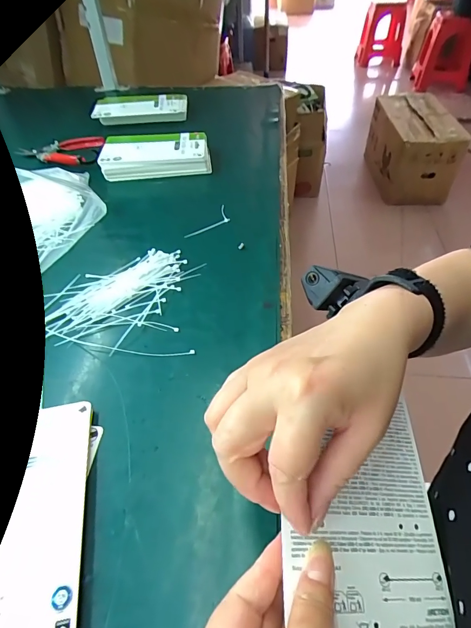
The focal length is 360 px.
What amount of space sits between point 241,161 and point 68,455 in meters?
0.563

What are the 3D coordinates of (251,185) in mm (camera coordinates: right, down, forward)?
(29, -229, 647)

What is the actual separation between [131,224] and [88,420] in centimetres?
31.0

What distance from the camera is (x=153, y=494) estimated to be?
0.295 metres

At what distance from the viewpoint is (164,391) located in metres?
0.359

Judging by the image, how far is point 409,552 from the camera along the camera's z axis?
0.210 m

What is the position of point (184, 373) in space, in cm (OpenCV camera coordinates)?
(-5.2, 6.1, 37.0)

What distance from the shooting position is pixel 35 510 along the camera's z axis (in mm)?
285

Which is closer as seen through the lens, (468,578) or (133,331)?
(468,578)

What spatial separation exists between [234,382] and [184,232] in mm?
353

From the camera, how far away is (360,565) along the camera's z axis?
19.9 cm

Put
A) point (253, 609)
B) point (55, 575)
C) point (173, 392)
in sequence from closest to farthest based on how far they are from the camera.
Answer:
point (253, 609) → point (55, 575) → point (173, 392)

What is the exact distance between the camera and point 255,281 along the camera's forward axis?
0.453 metres

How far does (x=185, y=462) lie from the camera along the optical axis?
0.312m

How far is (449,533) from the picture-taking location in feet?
0.689

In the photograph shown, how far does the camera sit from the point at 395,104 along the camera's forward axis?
1.906m

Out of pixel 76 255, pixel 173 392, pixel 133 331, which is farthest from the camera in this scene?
pixel 76 255

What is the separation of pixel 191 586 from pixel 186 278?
313 millimetres

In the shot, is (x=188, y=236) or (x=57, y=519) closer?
(x=57, y=519)

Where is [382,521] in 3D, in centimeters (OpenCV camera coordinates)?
(8.6, 12.2, 21.4)

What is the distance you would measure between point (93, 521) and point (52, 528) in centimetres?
2.9

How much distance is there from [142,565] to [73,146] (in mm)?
717
